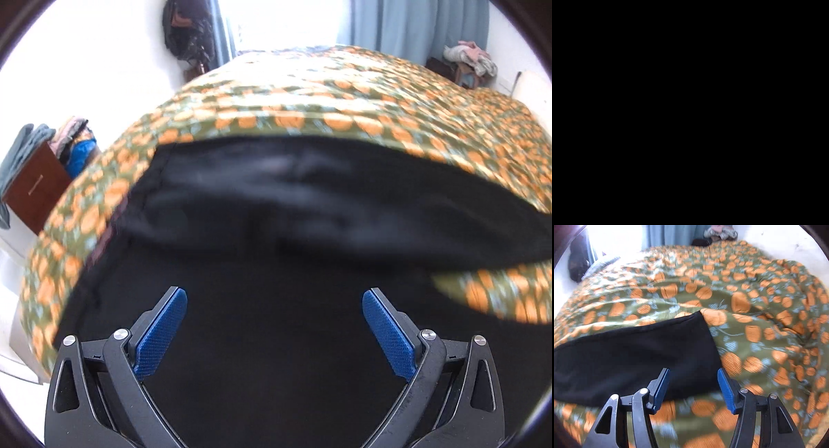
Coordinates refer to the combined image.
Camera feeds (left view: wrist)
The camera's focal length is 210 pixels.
Distance of the pants at 311,214 from the lens? Answer: 15.4 cm.
how far away is pixel 171,383 from the camera in this shot Answer: 10.6 cm.
Which of the bed at 345,100 and pixel 365,227 is the camera farther from? Answer: The bed at 345,100.
the camera and pixel 386,84 less than 100 cm apart? True or false? Answer: True.
pixel 99,253 further than 30 cm from cam
True or false? Answer: False.
